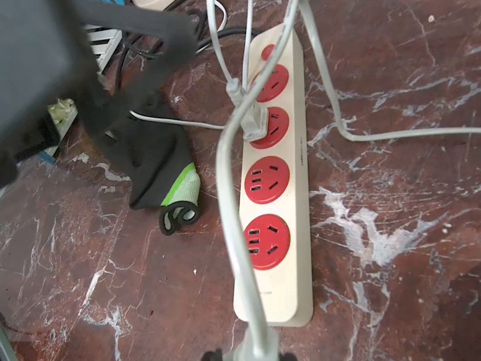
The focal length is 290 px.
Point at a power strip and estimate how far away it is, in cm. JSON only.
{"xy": [299, 189], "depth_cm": 21.1}
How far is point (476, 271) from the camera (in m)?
0.160
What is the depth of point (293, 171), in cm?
20.9
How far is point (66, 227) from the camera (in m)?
0.392
